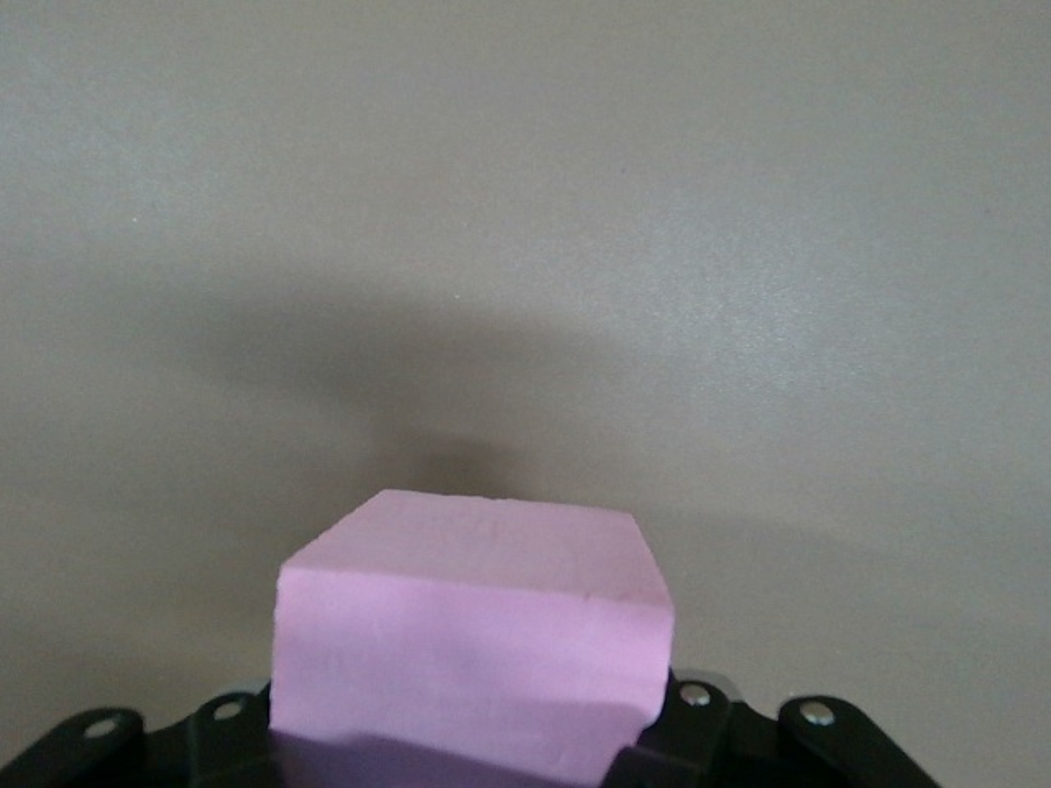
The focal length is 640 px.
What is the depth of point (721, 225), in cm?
23.1
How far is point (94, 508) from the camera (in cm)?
25.6
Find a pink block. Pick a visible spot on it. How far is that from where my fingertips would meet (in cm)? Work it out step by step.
Where the fingertips would meet: pixel (487, 627), depth ≈ 16.4 cm
Pink block: pixel (468, 641), depth ≈ 10.3 cm
Forward = object depth − fingertip depth = 10.3 − 16.4 = -6.1 cm
Right of the fingertips ≈ 0.1 cm
Down from the fingertips ≈ -2.0 cm
Distance = √(forward² + right² + down²) = √((-6.1)² + 0.1² + (-2.0)²) = 6.4 cm
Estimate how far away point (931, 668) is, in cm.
24.6
